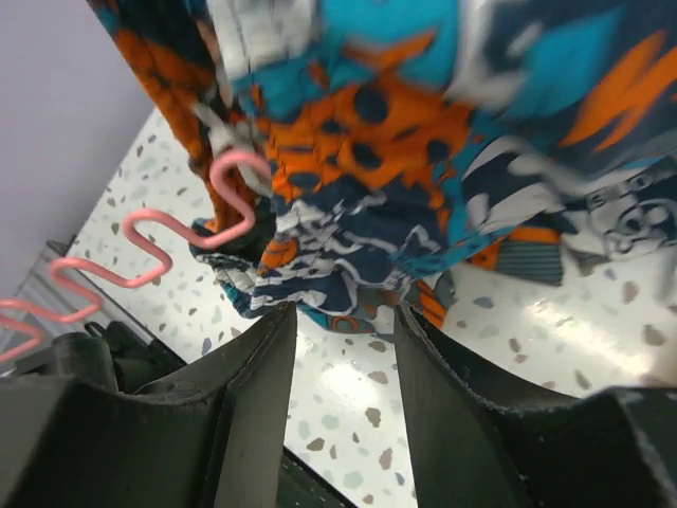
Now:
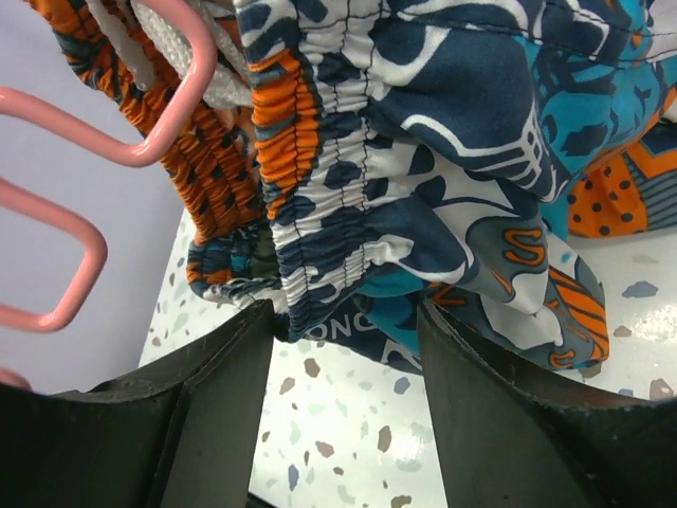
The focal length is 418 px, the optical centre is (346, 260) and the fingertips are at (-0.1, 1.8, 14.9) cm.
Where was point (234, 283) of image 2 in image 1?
[218, 257]
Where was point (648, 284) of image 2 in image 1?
[490, 300]
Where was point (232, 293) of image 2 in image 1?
[215, 266]
